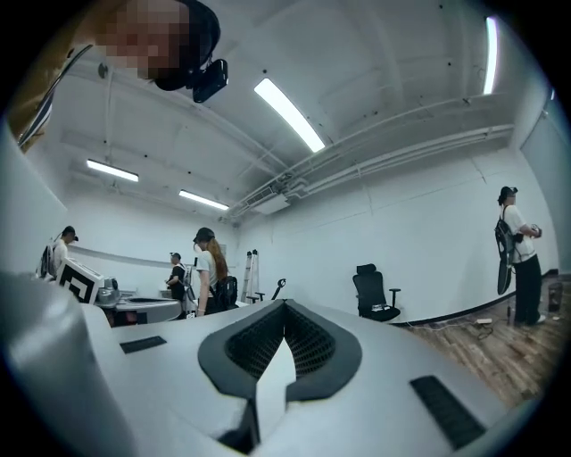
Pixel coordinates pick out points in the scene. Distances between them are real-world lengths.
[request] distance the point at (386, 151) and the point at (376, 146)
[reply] I get 0.260 m.
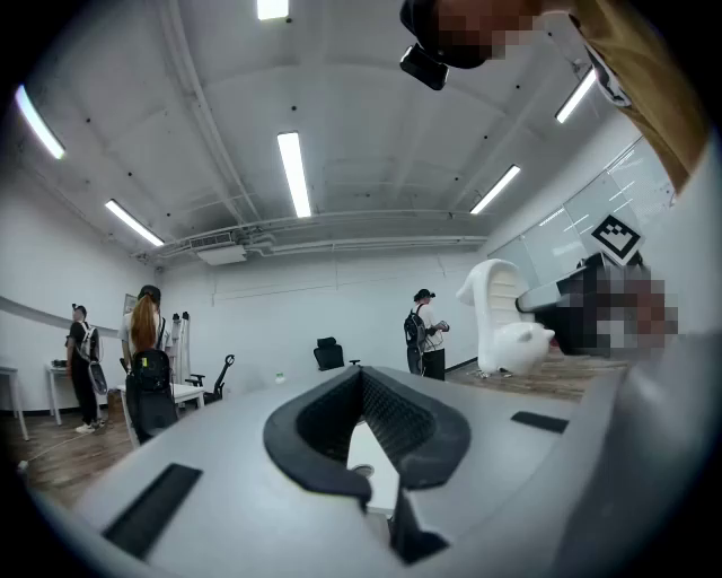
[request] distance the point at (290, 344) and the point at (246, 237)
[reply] I get 2.111 m.
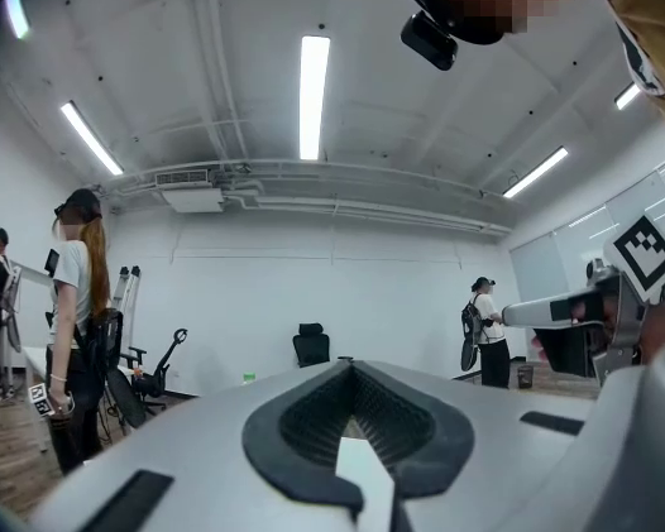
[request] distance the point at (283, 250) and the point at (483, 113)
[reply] I get 3.725 m.
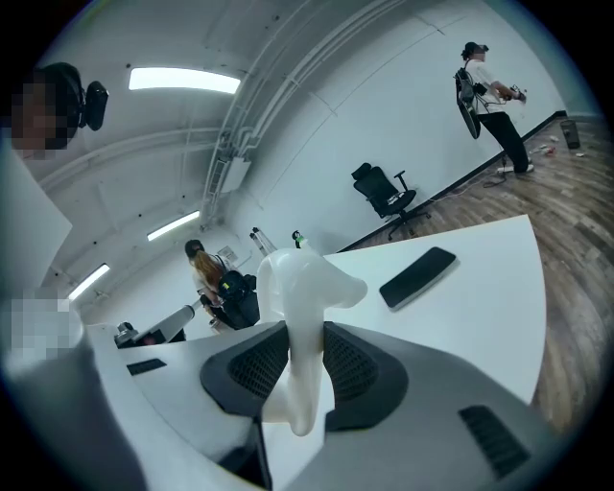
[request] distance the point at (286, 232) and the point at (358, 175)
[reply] I get 2.103 m.
